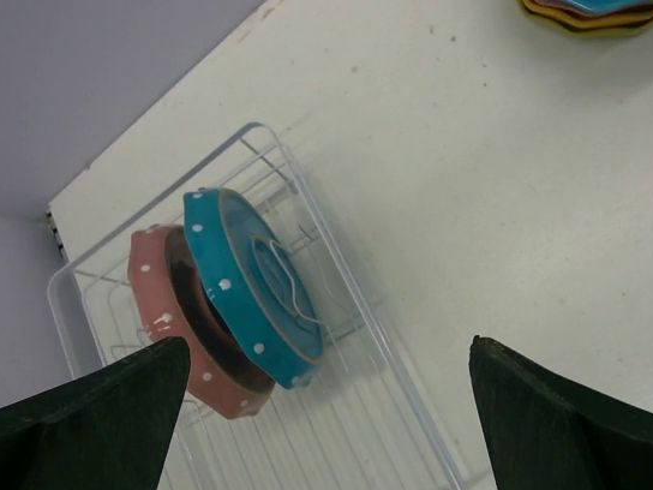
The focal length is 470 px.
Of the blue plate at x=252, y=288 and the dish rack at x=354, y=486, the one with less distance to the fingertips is the blue plate.
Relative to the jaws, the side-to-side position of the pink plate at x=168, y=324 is 12 cm to the left.
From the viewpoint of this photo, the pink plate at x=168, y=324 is 33 cm away.
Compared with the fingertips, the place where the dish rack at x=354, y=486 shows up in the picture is lower.
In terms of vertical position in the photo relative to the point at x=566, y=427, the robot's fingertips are further up.
